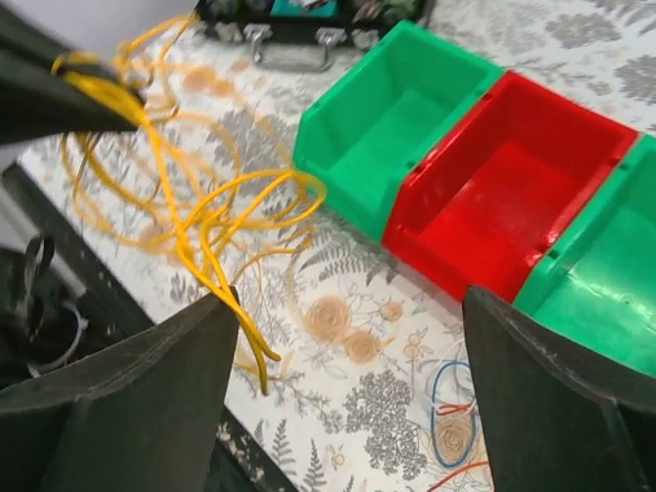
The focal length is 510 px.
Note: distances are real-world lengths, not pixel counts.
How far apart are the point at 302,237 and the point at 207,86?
0.259 m

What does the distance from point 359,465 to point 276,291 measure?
0.168 m

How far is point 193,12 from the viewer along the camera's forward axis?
2.239 feet

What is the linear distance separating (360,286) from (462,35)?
0.313m

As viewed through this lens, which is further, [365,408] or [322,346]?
[322,346]

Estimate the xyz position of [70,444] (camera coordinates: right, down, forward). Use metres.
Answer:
(-0.033, 0.025, 0.066)

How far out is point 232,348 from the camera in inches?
5.80

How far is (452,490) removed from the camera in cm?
36.9

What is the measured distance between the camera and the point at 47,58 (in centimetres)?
17.0

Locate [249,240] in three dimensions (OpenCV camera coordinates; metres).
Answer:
(-0.078, -0.006, 0.511)

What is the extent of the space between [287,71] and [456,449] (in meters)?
0.446

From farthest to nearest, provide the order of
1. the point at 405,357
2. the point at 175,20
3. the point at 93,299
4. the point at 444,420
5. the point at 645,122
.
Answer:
the point at 175,20
the point at 93,299
the point at 645,122
the point at 405,357
the point at 444,420

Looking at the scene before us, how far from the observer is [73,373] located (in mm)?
87

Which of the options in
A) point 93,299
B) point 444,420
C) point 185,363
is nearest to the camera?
point 185,363

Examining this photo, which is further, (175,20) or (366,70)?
(175,20)

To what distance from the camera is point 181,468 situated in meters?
0.107

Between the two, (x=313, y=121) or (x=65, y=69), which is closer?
(x=65, y=69)

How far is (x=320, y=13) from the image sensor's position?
1.917ft

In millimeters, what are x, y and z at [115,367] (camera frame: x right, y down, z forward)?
(-36, 21, 89)

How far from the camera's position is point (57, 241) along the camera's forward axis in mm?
583

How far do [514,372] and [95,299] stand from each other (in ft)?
1.675

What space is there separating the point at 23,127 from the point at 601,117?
1.240ft

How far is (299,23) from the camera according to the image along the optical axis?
577 mm
